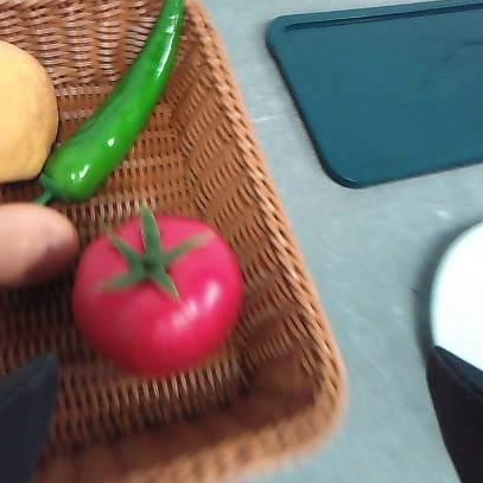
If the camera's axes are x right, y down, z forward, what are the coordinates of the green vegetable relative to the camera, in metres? (-0.095, -0.039, 0.307)
